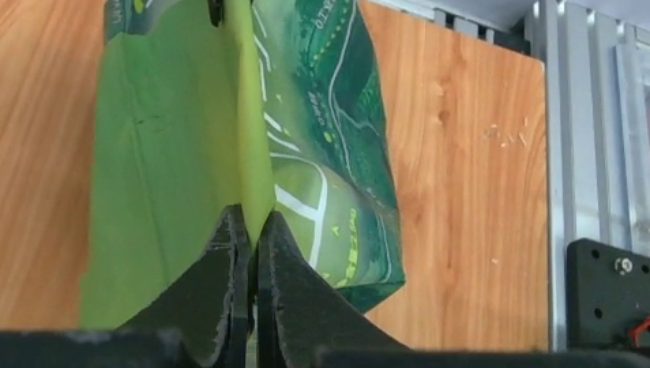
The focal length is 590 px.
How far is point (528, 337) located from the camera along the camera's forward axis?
39.3 centimetres

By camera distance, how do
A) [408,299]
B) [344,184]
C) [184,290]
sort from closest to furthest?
[184,290] → [344,184] → [408,299]

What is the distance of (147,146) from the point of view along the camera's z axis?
7.51 inches

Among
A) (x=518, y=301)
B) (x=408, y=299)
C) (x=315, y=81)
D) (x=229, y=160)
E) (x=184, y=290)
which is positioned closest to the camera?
(x=184, y=290)

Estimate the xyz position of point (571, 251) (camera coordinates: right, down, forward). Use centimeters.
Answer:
(16.4, 4.5, 42.0)

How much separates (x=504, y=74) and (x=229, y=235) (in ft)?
1.28

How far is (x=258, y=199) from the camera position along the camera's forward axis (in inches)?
5.15

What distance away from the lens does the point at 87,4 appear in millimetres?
357

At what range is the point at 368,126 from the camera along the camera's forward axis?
26.1 cm

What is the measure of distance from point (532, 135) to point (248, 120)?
35.6 cm

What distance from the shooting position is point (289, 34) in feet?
0.74

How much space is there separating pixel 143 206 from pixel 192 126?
0.03m

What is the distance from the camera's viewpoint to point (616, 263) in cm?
42.5

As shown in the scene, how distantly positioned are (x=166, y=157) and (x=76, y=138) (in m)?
0.17

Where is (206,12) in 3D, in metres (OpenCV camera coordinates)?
(-0.038, -0.054, 0.181)

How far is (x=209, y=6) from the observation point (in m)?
0.17

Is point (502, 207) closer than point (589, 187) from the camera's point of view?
Yes

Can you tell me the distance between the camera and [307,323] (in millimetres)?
80

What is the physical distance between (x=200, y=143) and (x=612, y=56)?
449mm

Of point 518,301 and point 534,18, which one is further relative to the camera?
point 534,18

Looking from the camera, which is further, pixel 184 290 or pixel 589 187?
pixel 589 187

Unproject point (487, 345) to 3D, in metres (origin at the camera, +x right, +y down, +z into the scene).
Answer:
(0.098, 0.099, 0.380)
